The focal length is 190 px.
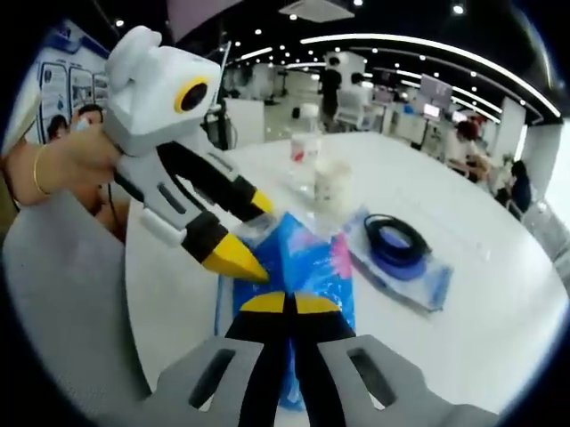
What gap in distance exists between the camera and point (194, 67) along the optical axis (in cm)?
7.2

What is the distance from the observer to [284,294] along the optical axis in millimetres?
108

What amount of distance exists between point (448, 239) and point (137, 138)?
1.559ft

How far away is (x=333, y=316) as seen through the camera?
7.6cm

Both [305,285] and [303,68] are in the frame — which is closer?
[305,285]

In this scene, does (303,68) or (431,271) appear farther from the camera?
(303,68)

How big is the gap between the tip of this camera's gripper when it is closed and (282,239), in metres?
0.038

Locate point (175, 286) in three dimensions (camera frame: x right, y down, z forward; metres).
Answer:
(-0.148, 0.099, 0.198)

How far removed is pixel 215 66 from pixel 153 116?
0.049 meters

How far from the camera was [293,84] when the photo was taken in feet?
14.110

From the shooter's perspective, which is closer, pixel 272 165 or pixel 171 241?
pixel 171 241

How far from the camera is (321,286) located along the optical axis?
12.2 centimetres

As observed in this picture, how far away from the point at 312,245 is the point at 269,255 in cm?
3.2

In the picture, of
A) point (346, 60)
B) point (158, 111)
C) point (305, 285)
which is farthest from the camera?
point (346, 60)

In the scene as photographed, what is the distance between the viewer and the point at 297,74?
4.129m

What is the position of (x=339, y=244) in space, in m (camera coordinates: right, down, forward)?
(0.040, 0.027, 0.145)

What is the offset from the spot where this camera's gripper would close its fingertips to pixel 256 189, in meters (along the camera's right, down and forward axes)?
(-0.039, -0.072, 0.032)

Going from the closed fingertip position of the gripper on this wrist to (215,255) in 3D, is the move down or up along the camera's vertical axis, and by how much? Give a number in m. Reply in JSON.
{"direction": "up", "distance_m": 0.027}

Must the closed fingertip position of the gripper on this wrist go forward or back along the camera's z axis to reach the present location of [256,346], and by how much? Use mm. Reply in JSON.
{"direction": "back", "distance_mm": 75}

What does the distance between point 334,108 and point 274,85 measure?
8.578ft

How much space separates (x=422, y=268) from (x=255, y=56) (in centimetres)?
575.8

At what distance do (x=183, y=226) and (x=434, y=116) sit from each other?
132.03 inches

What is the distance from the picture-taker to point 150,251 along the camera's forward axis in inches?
9.28

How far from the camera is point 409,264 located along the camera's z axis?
0.725 feet

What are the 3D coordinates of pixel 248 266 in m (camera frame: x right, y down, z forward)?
(-0.027, 0.038, 0.120)

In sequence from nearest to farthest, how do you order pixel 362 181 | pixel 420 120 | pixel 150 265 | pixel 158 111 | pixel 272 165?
1. pixel 158 111
2. pixel 150 265
3. pixel 362 181
4. pixel 272 165
5. pixel 420 120

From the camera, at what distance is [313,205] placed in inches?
13.85
